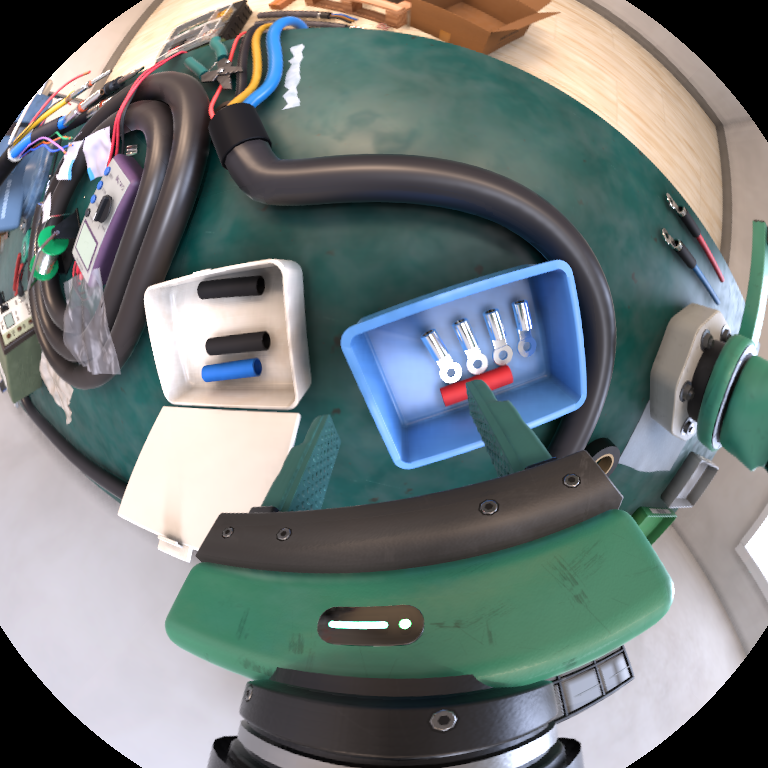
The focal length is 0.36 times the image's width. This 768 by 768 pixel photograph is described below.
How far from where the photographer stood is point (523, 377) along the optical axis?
21.9 cm

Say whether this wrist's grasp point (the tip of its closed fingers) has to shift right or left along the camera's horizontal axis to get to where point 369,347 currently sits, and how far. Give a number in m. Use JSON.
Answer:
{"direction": "left", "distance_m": 0.020}

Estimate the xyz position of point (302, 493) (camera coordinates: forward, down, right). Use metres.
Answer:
(0.099, 0.043, -0.032)

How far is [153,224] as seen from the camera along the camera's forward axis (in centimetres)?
14.1

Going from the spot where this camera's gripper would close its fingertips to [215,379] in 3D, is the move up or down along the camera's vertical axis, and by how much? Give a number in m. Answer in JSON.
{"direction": "up", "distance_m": 0.021}

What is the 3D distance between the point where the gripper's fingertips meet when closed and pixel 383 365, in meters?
0.076

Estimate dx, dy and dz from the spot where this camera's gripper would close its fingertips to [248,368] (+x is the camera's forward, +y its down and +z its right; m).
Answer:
(0.056, -0.030, -0.121)

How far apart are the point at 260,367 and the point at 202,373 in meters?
0.059

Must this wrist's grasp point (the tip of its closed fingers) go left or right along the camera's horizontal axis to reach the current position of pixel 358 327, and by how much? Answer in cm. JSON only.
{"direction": "left", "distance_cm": 2.4}

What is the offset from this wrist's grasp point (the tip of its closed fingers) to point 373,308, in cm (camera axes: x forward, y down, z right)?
(5.4, -7.5, -1.7)

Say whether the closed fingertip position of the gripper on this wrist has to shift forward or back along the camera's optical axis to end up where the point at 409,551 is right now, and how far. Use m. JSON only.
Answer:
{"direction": "back", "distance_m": 0.103}

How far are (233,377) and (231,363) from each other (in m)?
0.012

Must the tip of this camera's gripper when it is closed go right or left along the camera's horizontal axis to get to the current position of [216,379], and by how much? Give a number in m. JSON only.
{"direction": "left", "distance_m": 0.159}

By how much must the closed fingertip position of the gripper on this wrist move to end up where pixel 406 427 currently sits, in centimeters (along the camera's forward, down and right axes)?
(8.6, 2.2, 1.1)

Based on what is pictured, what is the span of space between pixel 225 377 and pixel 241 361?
0.022 m

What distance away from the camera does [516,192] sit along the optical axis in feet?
0.439

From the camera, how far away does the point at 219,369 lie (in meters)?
0.210

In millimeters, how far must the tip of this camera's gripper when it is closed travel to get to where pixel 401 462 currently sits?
58

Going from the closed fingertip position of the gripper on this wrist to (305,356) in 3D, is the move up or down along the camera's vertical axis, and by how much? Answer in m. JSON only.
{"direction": "up", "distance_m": 0.038}

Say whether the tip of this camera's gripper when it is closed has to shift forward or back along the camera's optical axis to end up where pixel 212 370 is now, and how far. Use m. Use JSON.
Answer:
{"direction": "forward", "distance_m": 0.059}
